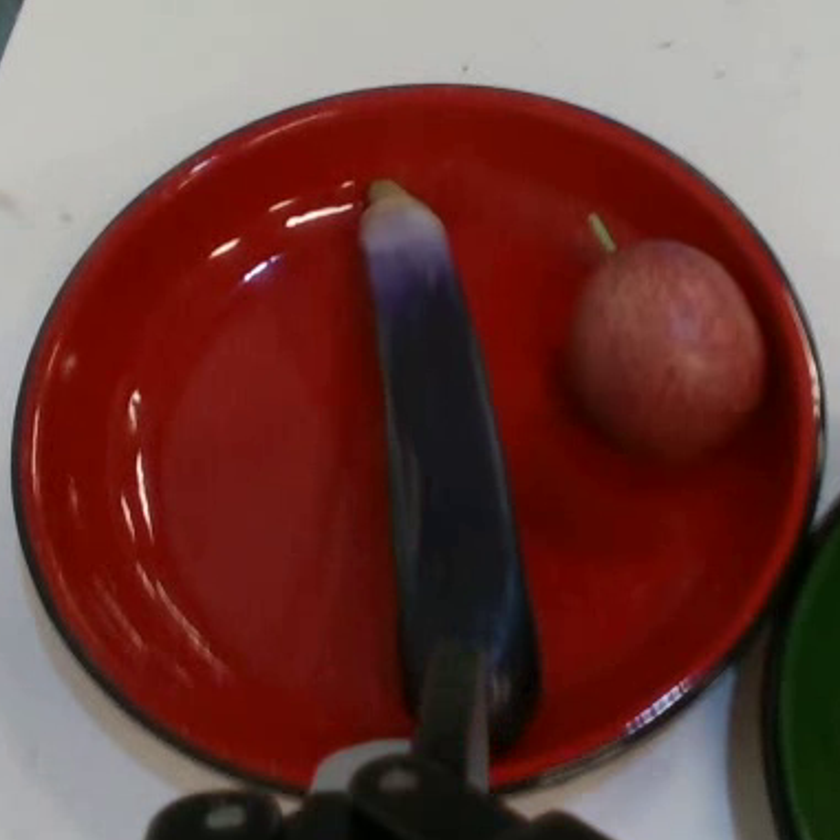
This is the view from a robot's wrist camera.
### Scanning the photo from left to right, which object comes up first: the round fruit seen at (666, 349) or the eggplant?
the eggplant

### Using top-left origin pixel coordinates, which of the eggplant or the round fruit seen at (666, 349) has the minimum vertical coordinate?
the round fruit

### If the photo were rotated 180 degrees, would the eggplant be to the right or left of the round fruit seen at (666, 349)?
right

